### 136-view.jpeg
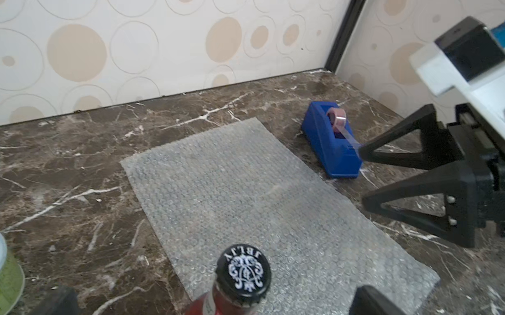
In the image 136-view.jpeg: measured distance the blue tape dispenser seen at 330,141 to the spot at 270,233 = 211 mm.
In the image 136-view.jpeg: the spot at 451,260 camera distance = 469 mm.
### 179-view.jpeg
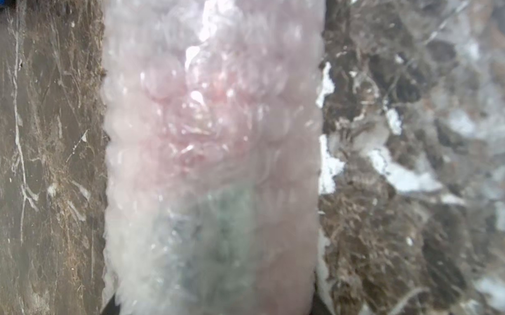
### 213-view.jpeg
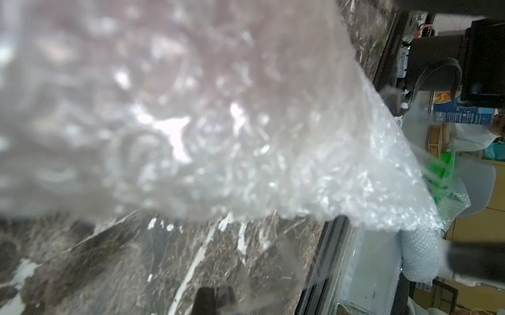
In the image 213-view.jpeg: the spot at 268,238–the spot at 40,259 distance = 140 mm.
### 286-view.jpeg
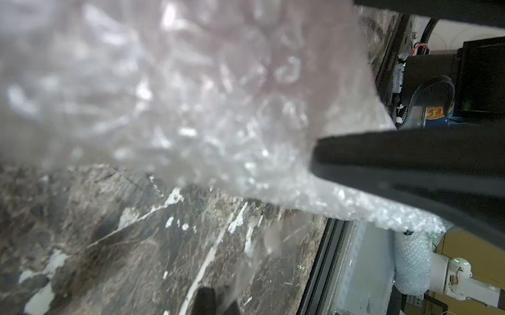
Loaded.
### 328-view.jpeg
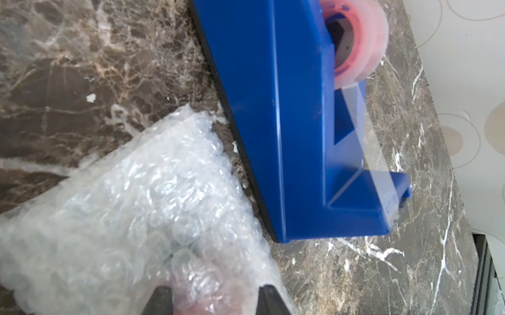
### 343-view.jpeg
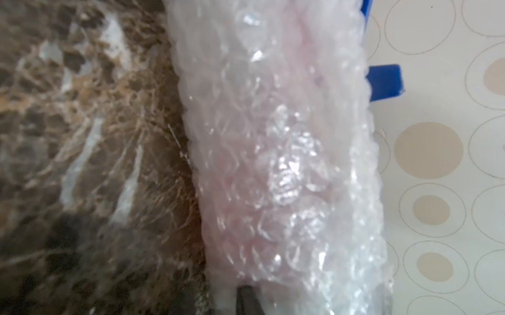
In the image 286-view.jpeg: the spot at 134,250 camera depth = 105 mm.
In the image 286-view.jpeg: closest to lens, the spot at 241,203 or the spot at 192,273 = The spot at 192,273.
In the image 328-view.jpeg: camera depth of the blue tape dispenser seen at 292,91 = 138 mm.
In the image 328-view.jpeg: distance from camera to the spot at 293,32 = 127 mm.
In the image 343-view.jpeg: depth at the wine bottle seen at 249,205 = 89 mm.
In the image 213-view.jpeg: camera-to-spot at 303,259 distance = 251 mm.
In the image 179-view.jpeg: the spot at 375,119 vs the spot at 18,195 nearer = The spot at 375,119.
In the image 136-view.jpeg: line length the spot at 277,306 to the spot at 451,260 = 292 mm.
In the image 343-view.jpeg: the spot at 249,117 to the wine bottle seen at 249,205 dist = 26 mm.
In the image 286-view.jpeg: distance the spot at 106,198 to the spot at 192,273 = 62 mm.
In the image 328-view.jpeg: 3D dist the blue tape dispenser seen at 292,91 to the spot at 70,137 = 102 mm.
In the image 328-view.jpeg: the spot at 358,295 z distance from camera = 248 mm.
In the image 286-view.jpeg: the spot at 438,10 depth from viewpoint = 97 mm.
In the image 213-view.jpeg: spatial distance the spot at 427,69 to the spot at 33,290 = 413 mm.
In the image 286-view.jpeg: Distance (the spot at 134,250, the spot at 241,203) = 69 mm.
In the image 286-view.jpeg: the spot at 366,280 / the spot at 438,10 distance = 448 mm.
